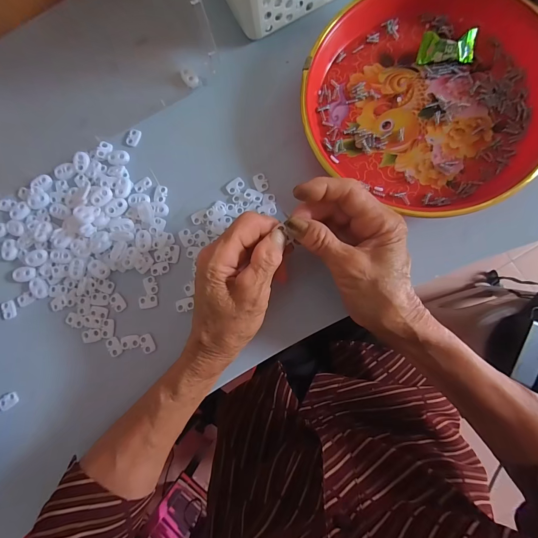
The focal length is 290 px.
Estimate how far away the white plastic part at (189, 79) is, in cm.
30.5
